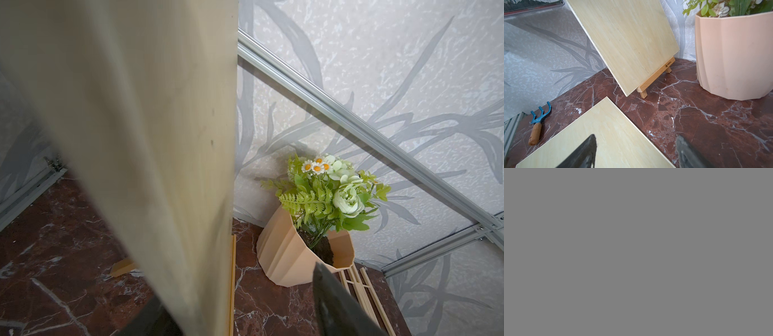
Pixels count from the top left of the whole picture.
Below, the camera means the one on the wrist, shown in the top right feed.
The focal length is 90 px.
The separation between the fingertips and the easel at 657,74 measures 24.9 cm.
